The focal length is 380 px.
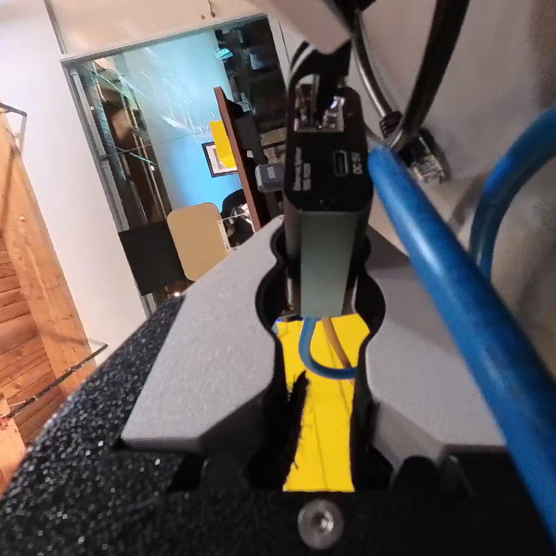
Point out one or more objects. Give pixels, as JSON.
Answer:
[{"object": "blue cord", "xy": [501, 346]}]

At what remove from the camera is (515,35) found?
0.072 m

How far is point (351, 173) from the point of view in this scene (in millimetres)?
88

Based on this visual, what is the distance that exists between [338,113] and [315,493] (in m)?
0.086

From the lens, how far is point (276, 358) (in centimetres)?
7.9

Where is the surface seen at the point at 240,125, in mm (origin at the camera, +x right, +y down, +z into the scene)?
(-160, -718, 1763)

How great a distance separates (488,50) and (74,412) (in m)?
0.116

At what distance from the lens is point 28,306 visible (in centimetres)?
409.2

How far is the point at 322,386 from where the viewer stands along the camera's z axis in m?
0.330

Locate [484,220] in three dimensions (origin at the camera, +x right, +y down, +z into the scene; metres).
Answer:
(0.045, -0.013, 0.078)

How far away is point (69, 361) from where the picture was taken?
164.92 inches

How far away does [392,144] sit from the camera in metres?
0.105

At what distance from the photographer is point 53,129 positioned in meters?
3.910
